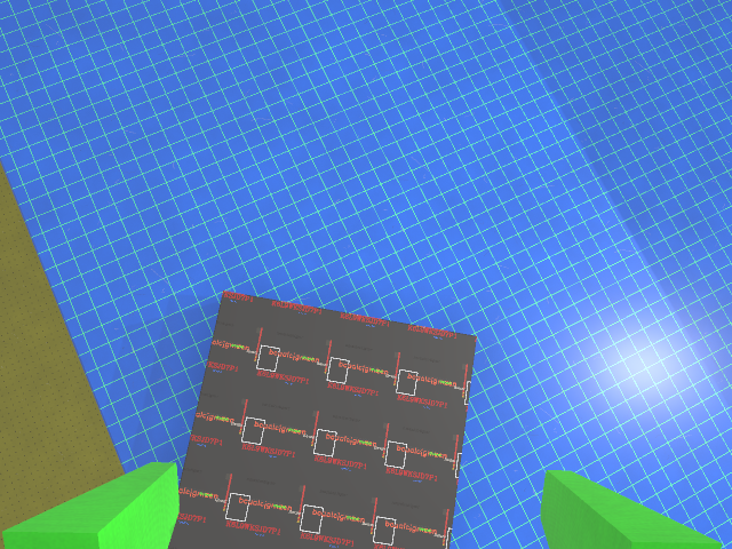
Which of the two, the spot at (730, 26) or the box near (324, 431), is further from the camera?
=> That's the spot at (730, 26).
Find the depth of the spot at (365, 113).
=> The depth is 50.2 centimeters.
Which one is more distant from the lens: the spot at (280, 229) or the spot at (50, 383)?
=> My answer is the spot at (50, 383).
Quick one: depth of the spot at (610, 291)?
=> I'd say 48.9 centimeters.
Along the viewing direction, how far away is the spot at (507, 77)?
=> Estimated at 52.1 centimeters.
Estimate depth: the spot at (657, 376).
=> 47.8 centimeters or so.
How distant is the box near (324, 431) from the spot at (657, 376)?
=> Around 29.8 centimeters.
